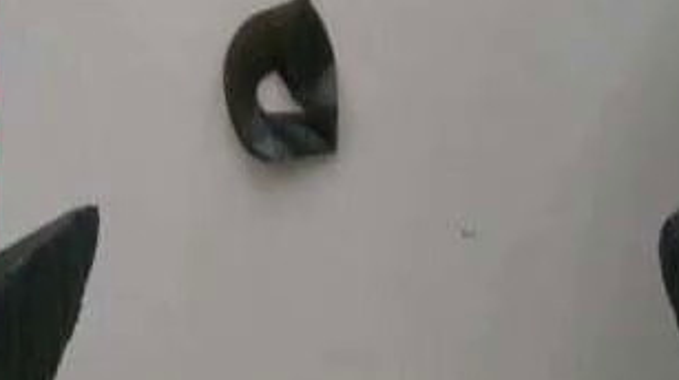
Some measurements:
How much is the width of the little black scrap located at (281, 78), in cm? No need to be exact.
6cm

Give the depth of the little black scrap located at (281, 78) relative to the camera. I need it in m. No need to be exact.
0.39m

